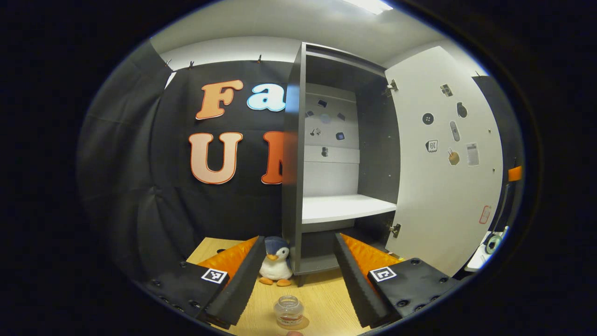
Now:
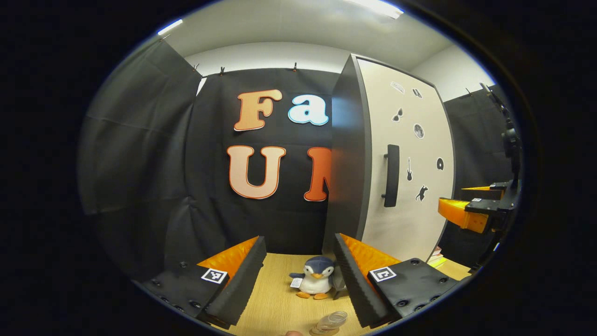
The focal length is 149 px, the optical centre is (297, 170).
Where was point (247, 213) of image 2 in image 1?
[209, 200]
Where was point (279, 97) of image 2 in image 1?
[240, 87]
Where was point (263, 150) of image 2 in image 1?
[221, 136]
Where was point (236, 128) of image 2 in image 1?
[197, 116]
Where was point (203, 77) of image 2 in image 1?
[173, 71]
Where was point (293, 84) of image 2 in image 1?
[255, 75]
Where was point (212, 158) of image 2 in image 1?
[176, 146]
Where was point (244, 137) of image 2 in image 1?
[205, 125]
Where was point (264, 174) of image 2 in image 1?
[222, 159]
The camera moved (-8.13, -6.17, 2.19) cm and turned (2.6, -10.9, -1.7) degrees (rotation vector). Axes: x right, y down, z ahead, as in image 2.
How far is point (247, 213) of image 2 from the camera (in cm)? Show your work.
Same point in image 1: (209, 200)
Lens distortion: too large to triangulate
Depth by eye ≈ 76.0 cm
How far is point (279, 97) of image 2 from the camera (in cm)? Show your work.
Same point in image 1: (240, 87)
Lens distortion: too large to triangulate
Depth by eye ≈ 80.5 cm
